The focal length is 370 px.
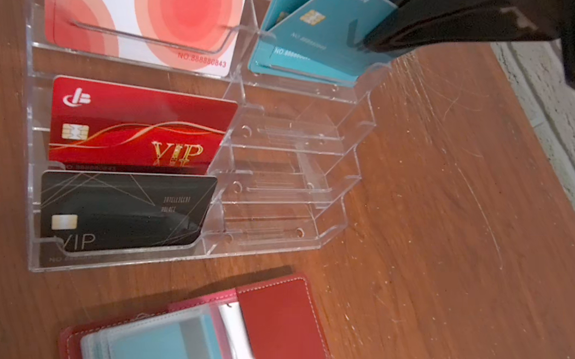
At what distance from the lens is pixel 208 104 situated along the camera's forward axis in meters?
0.177

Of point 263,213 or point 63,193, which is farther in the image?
point 263,213

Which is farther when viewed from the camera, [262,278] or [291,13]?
[262,278]

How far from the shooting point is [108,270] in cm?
18.5

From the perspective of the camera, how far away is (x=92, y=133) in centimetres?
15.9

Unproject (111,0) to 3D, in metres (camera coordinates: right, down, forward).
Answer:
(-0.076, -0.071, 0.153)

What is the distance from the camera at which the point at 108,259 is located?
0.186 metres

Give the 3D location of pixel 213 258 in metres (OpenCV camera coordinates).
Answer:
(-0.048, 0.048, 0.228)

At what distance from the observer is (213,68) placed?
19.3 cm

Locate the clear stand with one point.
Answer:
(278, 210)

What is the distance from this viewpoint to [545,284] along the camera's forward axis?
475 millimetres

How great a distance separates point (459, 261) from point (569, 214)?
0.997 ft

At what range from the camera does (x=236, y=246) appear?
0.790 ft

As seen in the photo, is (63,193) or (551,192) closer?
(63,193)

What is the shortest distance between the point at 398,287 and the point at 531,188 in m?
0.332

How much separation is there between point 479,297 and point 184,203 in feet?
1.053

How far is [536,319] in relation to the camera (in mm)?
432

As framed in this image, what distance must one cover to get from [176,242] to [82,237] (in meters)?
0.053
